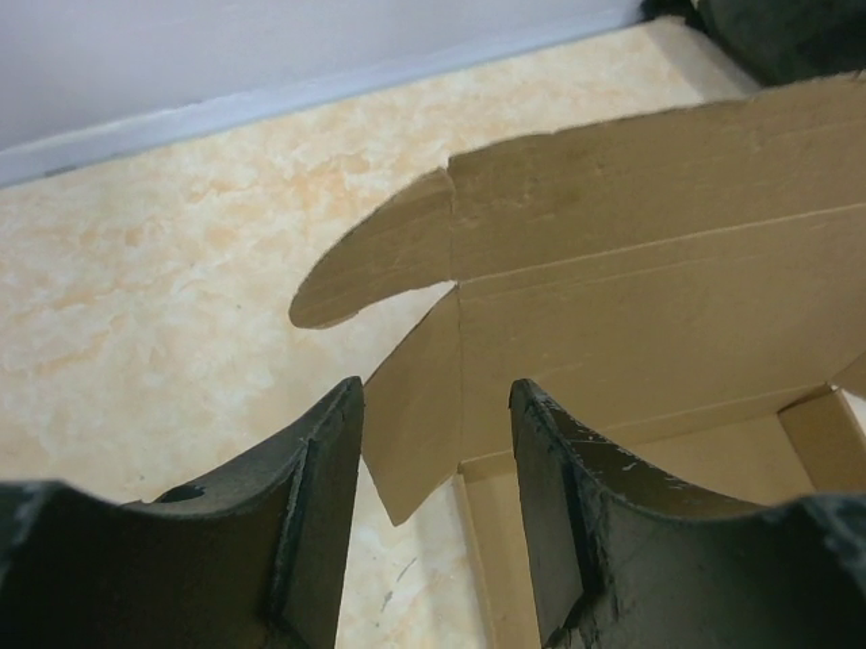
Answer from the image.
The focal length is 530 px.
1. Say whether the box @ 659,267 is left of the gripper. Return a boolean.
false
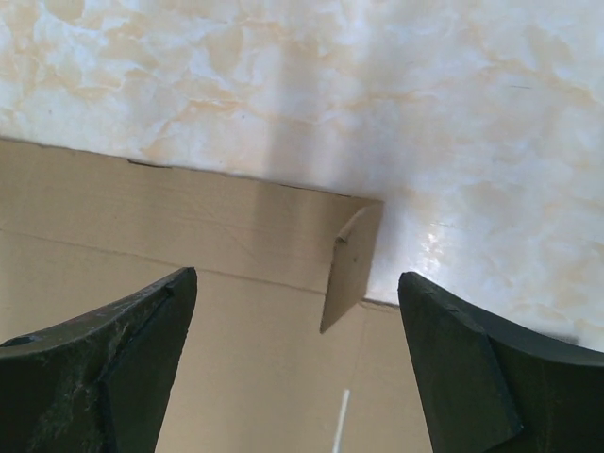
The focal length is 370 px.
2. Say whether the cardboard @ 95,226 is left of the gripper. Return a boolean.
true
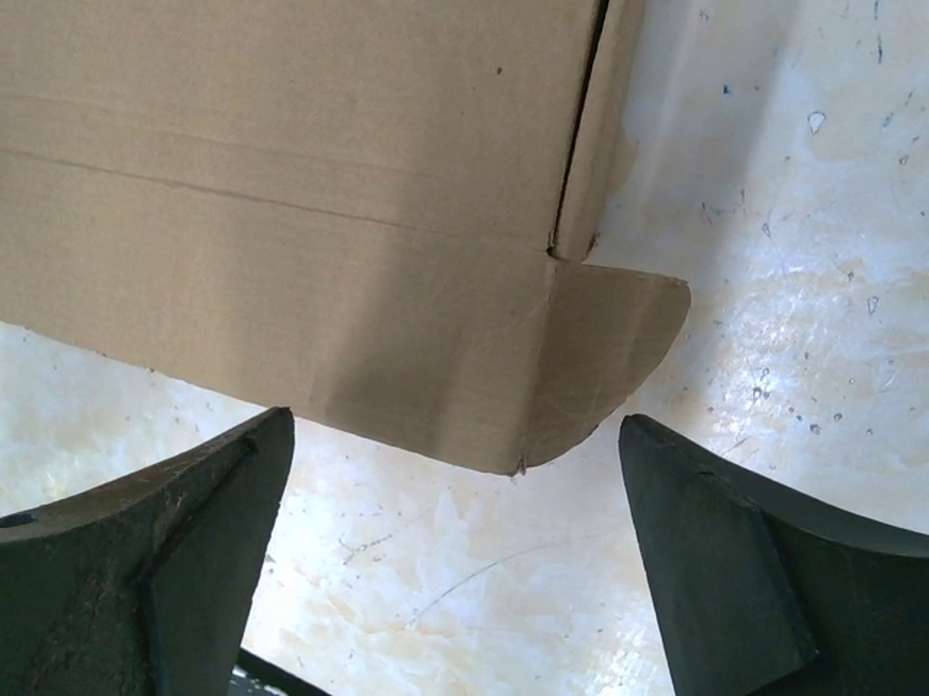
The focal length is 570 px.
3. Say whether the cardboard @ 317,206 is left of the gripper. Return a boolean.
true
